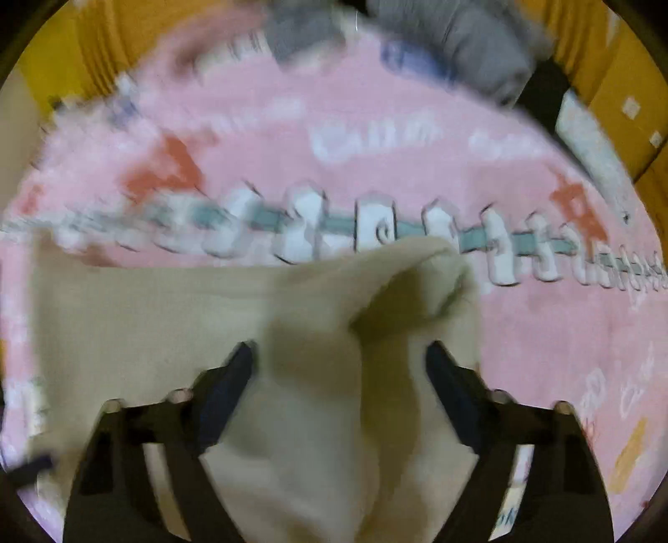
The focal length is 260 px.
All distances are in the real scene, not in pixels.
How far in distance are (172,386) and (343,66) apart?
397 millimetres

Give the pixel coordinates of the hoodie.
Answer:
(326, 334)

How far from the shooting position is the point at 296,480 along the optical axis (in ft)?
0.394

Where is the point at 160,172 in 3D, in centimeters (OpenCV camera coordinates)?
(-22.1, -12.9, 24.2)

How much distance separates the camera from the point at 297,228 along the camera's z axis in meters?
0.203

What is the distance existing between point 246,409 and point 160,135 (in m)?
0.383

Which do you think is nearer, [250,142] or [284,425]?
[284,425]

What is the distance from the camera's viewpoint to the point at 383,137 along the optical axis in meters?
0.237

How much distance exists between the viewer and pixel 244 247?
19.7 centimetres

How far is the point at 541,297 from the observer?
175 millimetres

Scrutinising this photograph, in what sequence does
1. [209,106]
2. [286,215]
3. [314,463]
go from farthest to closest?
1. [209,106]
2. [286,215]
3. [314,463]

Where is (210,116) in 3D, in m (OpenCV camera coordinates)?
(-0.173, -0.218, 0.267)

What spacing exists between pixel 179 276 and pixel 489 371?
253 mm

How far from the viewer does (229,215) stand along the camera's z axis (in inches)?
8.26

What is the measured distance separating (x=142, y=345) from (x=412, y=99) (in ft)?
1.267

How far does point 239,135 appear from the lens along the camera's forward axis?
9.98 inches

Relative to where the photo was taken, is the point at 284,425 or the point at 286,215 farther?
the point at 286,215

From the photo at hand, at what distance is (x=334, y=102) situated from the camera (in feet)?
0.830
